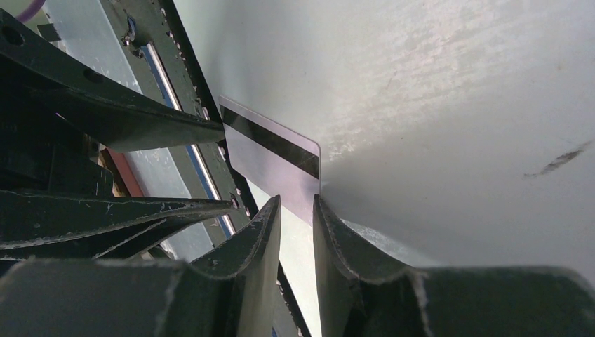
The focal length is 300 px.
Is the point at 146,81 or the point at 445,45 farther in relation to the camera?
the point at 146,81

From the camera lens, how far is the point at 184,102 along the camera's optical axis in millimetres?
223

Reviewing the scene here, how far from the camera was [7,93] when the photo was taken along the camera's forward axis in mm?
133

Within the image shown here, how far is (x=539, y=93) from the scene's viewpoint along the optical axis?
67mm

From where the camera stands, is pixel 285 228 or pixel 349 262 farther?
pixel 285 228

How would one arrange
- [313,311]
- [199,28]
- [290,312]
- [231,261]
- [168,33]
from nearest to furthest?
[231,261] → [199,28] → [168,33] → [313,311] → [290,312]

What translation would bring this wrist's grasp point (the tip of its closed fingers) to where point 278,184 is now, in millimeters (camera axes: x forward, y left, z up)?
(26, 11, 7)

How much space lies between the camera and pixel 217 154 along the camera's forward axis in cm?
22.1

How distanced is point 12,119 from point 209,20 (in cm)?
10.0

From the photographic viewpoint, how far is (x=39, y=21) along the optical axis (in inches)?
21.93

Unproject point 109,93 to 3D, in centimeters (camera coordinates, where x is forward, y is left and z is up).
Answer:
(15.6, 9.9, 3.9)

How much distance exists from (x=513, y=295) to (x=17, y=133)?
7.28 inches

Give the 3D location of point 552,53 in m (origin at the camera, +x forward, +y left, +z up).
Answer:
(0.062, -0.053, 0.024)

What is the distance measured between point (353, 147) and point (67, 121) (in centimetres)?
15.5

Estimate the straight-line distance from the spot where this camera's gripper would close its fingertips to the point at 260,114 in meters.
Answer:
0.05

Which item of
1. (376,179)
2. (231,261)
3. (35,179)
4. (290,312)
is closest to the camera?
(231,261)

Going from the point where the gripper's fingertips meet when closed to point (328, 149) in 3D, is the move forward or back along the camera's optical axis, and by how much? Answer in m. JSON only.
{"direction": "back", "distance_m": 0.021}

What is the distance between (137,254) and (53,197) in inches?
2.83

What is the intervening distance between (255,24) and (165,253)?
672 mm

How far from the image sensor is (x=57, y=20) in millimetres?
489

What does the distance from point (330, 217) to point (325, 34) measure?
0.07 meters

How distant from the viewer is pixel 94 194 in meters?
0.18

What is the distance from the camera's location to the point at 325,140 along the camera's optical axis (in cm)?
12.8

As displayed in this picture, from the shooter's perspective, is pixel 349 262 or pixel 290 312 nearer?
pixel 349 262

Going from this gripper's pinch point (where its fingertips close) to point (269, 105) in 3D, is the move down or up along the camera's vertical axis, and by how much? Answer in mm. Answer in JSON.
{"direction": "up", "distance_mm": 48}

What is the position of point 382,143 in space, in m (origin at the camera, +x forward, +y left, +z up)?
(0.106, -0.029, 0.009)

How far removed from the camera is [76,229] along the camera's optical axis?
5.00 inches
